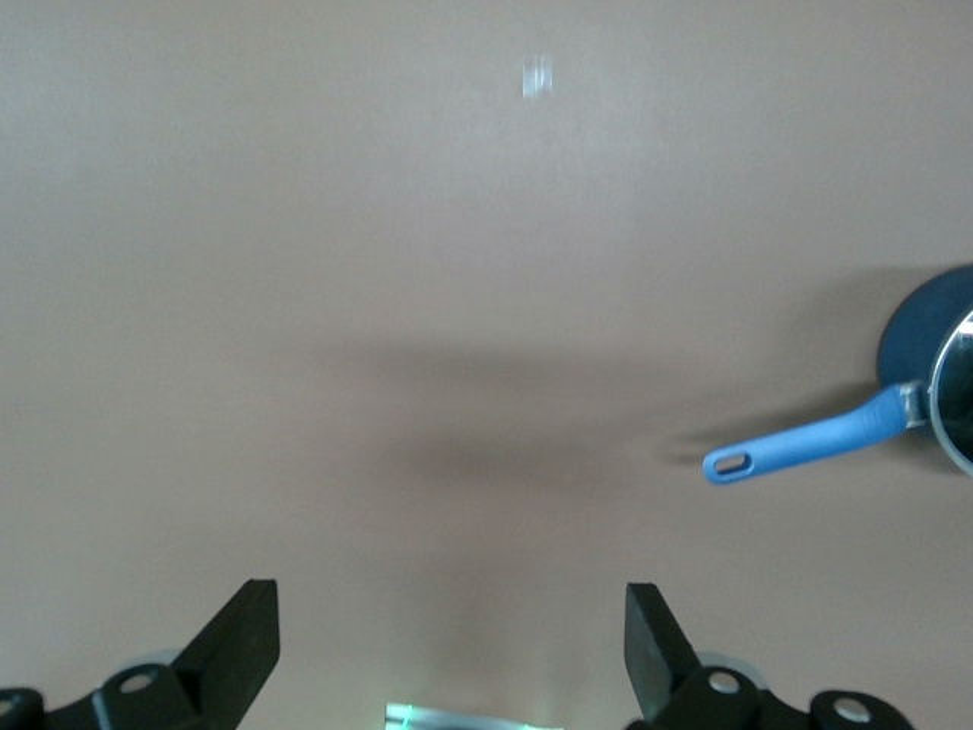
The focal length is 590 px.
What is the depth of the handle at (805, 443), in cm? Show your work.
Actual size ≈ 17.1 cm
Endpoints: (708, 479), (921, 401)
Apparent size = sqrt((921 - 708)^2 + (479 - 401)^2) = 227 px
Depth = focal length * actual size / apparent size = 590 * 17.1 / 227 = 44.4 cm
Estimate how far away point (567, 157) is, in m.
0.485
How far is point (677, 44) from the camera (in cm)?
45.8
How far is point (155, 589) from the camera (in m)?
0.623
